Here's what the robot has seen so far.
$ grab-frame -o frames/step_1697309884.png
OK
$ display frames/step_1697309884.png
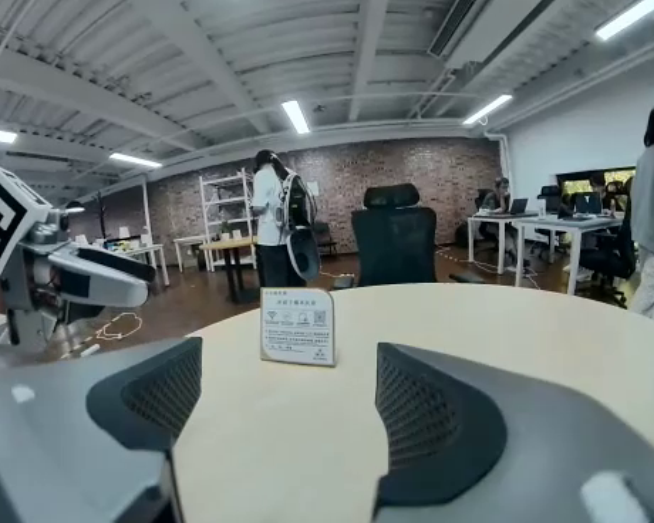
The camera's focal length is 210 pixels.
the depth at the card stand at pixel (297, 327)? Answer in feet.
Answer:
1.0 feet
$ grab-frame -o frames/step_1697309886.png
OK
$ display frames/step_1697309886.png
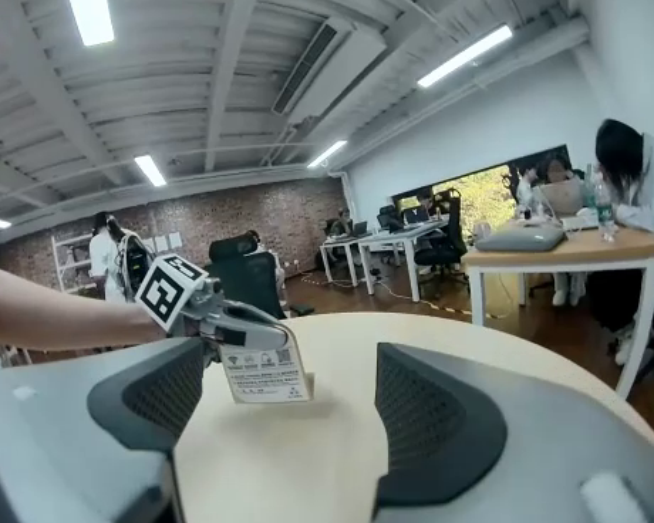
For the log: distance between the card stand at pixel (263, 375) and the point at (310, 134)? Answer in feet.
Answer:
12.6 feet
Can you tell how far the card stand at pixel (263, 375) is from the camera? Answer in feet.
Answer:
0.9 feet
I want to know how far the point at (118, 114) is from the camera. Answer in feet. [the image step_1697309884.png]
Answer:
5.1 feet
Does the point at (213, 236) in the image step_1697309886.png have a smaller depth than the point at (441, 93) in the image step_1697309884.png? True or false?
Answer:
false
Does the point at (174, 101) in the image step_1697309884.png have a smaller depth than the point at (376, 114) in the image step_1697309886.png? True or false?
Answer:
true
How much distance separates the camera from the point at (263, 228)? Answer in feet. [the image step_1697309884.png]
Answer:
5.3 feet
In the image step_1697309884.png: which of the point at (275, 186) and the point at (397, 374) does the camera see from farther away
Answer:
the point at (275, 186)
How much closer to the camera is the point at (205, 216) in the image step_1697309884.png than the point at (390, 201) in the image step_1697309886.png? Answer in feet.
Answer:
3.3 feet
